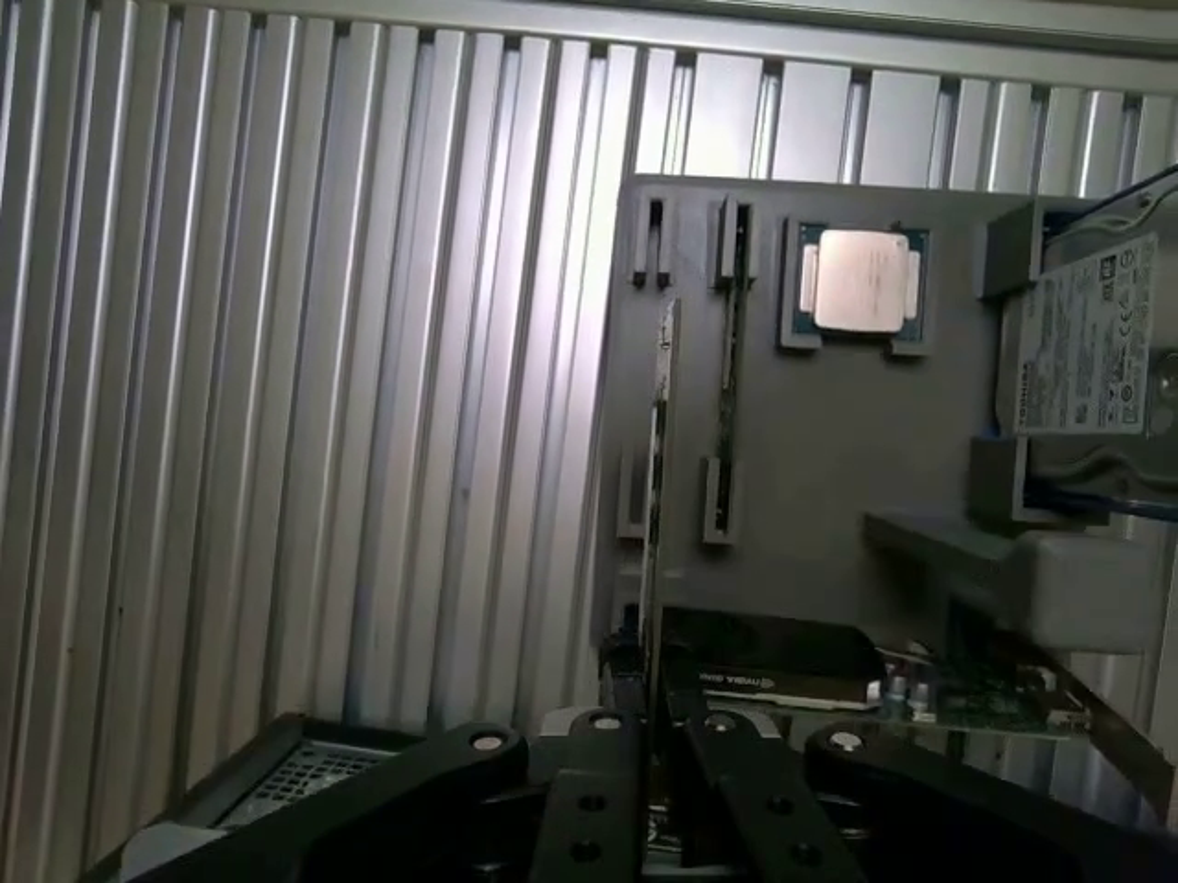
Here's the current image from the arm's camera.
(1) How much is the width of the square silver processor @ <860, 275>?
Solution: 0.048 metres.
